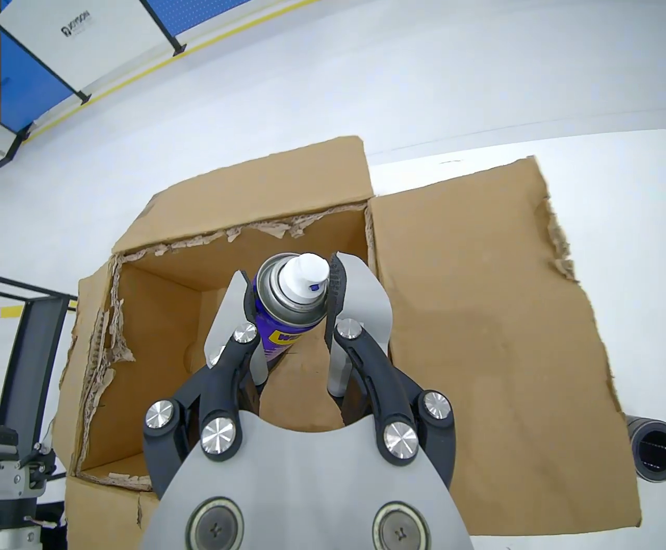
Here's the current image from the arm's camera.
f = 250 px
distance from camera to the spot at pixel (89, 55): 2.17 m
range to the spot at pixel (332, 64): 1.53 m
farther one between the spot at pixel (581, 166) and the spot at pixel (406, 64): the spot at pixel (406, 64)
